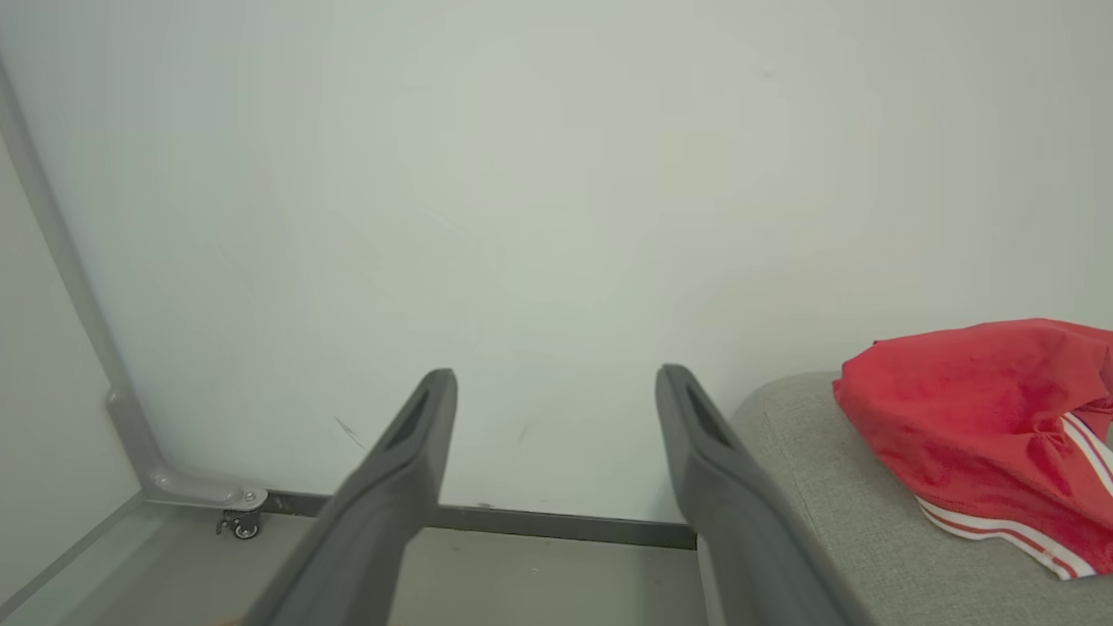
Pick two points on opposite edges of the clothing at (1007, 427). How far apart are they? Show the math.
Real size ≈ 13.4 cm
Edges: (1007, 322), (1007, 539)
Size in pixels = 539 - 322 = 217 px
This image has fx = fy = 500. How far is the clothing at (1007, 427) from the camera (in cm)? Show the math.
Depth = focal length * real size / size in pixels = 500 * 13.4 / 217 = 30.9 cm
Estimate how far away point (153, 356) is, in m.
0.732
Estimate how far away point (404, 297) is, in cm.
62.5
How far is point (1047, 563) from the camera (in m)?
0.263
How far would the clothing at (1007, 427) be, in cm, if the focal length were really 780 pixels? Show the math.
Depth = focal length * real size / size in pixels = 780 * 13.4 / 217 = 48.2 cm
